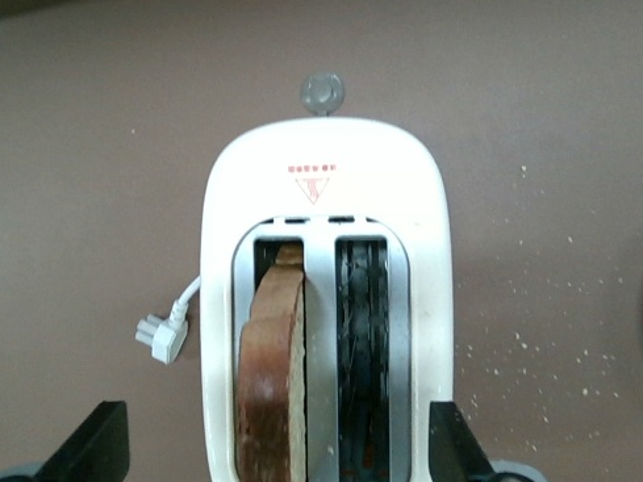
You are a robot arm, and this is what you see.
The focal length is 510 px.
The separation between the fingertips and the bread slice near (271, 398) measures 0.021 m.
